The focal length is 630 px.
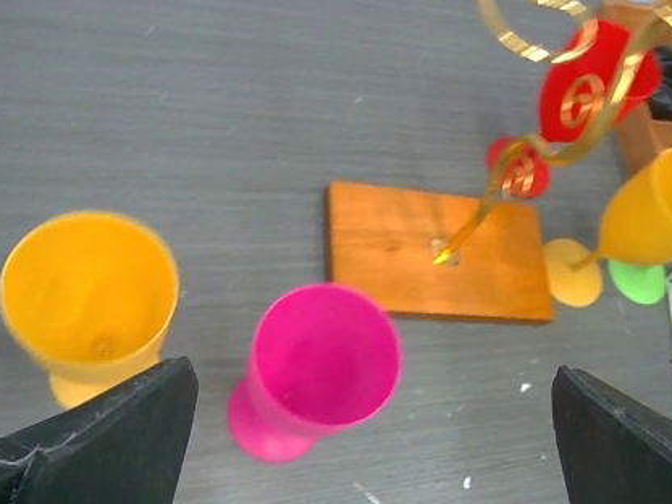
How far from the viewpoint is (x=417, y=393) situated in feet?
1.727

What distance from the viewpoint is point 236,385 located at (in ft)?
1.604

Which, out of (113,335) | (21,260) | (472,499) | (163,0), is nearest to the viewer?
(21,260)

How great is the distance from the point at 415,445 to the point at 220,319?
189mm

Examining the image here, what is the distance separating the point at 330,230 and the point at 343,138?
0.111 meters

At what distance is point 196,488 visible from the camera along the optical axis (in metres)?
0.450

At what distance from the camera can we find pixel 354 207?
0.562m

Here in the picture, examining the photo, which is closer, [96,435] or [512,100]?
[96,435]

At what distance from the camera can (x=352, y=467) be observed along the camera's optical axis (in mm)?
485

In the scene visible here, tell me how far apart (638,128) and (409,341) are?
1.250 feet

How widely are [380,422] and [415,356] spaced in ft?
0.223

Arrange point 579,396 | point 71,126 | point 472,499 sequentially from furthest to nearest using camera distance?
point 71,126 → point 472,499 → point 579,396

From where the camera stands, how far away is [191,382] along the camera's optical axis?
15.0cm

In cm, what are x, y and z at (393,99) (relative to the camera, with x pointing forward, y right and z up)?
(65.5, 5.9, 15.5)

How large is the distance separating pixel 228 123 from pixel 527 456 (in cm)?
39.7

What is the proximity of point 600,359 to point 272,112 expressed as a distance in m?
0.392

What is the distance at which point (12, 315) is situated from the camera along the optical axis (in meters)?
0.317

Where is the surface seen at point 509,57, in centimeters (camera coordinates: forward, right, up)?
(73.1, 20.0, 22.3)

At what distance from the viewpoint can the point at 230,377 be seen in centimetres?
49.1

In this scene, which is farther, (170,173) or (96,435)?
(170,173)

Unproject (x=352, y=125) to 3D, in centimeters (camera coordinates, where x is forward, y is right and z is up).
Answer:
(62.6, 1.7, 12.2)

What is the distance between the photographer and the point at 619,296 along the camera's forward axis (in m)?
0.630

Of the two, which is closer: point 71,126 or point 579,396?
point 579,396
